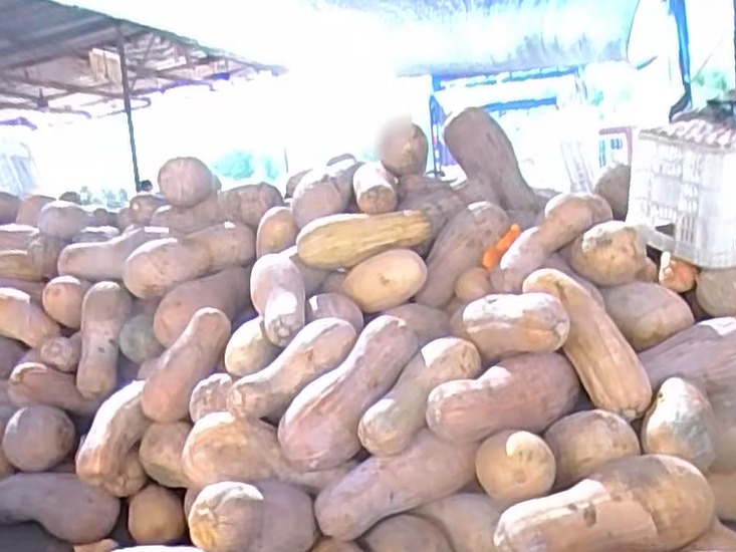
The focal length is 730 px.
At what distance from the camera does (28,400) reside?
6.337 feet

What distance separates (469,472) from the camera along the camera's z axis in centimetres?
151.7

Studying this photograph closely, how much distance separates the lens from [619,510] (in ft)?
4.159

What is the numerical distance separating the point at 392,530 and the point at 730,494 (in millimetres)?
782

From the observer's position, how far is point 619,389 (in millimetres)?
1598

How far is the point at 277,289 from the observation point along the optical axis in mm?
1806

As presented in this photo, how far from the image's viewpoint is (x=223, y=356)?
1772 mm

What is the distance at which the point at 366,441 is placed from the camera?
1.457m

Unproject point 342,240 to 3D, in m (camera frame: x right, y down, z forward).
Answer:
(-0.066, -0.093, 1.913)

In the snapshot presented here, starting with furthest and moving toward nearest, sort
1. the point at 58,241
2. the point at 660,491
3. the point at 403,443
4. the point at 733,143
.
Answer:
the point at 58,241 → the point at 733,143 → the point at 403,443 → the point at 660,491

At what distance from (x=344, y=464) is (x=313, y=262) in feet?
1.967

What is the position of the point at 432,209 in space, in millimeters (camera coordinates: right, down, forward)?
(185, -192, 2101)

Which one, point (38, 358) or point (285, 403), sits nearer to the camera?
point (285, 403)

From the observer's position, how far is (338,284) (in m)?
1.939

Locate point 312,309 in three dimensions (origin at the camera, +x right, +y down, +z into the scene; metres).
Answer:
(-0.139, 0.085, 1.835)

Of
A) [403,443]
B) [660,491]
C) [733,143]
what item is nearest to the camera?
[660,491]

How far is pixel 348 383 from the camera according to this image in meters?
1.541

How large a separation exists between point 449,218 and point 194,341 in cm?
81.8

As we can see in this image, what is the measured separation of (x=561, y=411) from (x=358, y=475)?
470mm

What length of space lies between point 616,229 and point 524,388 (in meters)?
0.587

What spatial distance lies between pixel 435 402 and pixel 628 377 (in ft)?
1.495

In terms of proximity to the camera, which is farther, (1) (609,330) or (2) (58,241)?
(2) (58,241)

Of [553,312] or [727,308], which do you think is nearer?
[553,312]
